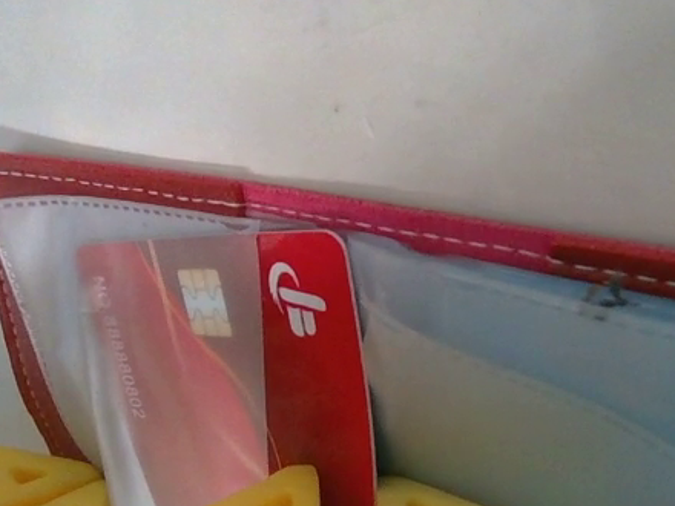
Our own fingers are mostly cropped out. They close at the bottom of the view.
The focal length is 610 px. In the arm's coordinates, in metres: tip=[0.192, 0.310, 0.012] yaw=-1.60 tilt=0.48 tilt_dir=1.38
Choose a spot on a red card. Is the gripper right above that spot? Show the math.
Red card: pixel (312, 381)
Where the gripper would land: (355, 502)
Error right in the image ≈ -0.006 m
Error up in the image ≈ 0.023 m
Image right, in the arm's axes = (cos(yaw), sin(yaw)) = (cos(-1.60), sin(-1.60)) = (-0.029, -1.000)
Image up, in the arm's axes = (-sin(yaw), cos(yaw)) = (1.000, -0.029)
Move = error right · image right + error up · image up = -0.006 · (-0.029, -1.000) + 0.023 · (1.000, -0.029) = (0.023, 0.005) m
New position = tip + move = (0.192, 0.310) + (0.023, 0.005) = (0.215, 0.315) m
Length of the move = √(0.023² + 0.005²) = 0.024 m
Lined up (within 0.02 m)? 0.024 ≥ 0.02, so no
